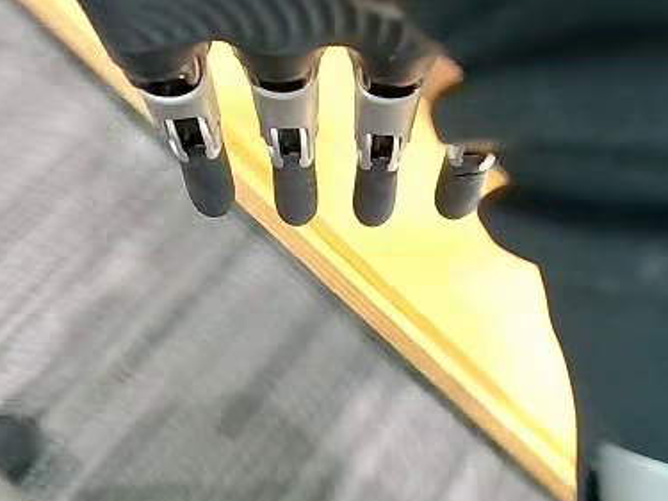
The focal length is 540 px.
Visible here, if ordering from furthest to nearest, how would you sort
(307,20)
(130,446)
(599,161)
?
(130,446) → (307,20) → (599,161)

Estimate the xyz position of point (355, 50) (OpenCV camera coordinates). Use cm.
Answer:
(0.4, -3.7, 10.6)

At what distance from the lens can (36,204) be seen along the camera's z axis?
53.1 cm

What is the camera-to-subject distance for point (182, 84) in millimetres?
129

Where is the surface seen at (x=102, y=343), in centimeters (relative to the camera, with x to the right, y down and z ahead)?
(-22.2, 9.0, 51.8)

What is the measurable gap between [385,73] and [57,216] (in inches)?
19.78

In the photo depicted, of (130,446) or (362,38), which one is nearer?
(362,38)

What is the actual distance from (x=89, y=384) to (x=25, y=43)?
0.341 metres

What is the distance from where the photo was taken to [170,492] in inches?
19.86

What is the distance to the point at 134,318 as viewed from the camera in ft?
1.742

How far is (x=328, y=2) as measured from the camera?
0.079 metres

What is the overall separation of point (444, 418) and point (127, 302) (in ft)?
1.202

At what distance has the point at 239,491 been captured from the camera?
1.715 feet

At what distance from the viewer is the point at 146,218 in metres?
0.556

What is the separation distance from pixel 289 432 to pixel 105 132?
0.358 m

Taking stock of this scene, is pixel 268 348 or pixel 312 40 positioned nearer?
pixel 312 40

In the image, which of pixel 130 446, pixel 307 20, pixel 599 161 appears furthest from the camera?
pixel 130 446

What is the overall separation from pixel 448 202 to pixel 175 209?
454 millimetres

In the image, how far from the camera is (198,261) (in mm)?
561

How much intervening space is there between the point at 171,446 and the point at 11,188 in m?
0.289

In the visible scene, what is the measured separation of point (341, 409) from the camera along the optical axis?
1.869 feet

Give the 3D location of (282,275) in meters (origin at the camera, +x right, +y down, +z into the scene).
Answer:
(-0.056, 0.028, 0.583)
